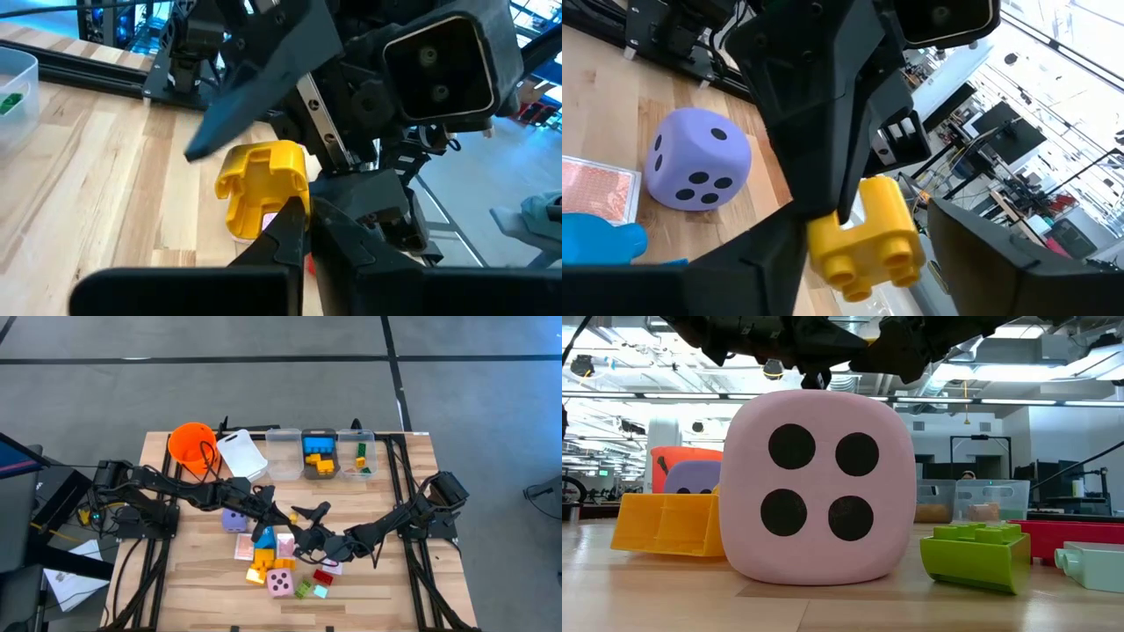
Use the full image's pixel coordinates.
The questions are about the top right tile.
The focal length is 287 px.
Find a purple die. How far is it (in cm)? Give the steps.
Position in the image: (702, 171)
Opposite edges: (649, 147), (748, 175)
Span in the image = √((748 - 649)² + (175 - 147)²) = 103 px
Physical span ≈ 10.3 cm
Depth = focal length · physical span / span in the image = 287 · 10.3 / 103 = 28.7 cm
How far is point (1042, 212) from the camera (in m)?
2.891
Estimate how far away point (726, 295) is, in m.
0.046
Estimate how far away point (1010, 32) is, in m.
4.263
